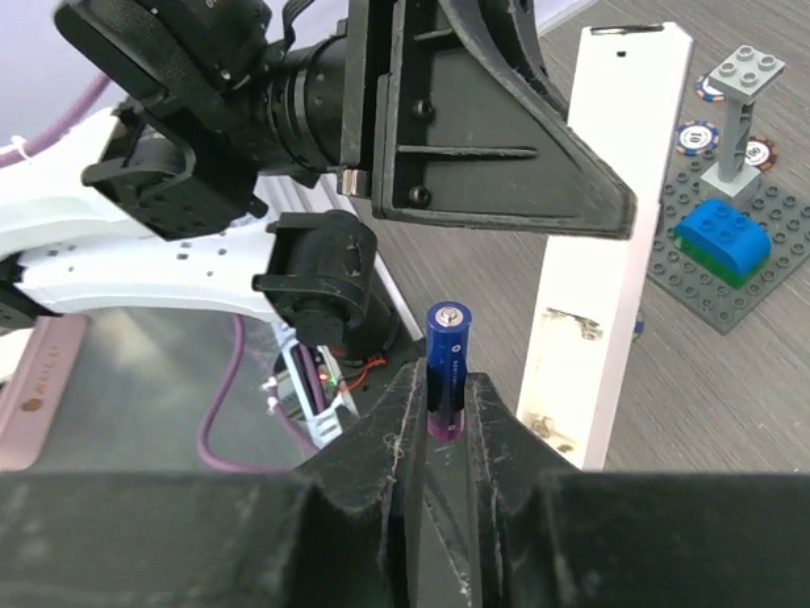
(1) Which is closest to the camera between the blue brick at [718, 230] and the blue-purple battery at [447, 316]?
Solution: the blue-purple battery
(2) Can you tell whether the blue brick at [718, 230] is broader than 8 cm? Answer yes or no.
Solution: no
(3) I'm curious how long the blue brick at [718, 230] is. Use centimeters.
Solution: 6.1 cm
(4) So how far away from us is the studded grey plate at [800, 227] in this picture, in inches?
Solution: 17.2 in
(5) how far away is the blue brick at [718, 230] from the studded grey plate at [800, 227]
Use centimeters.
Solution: 7.6 cm
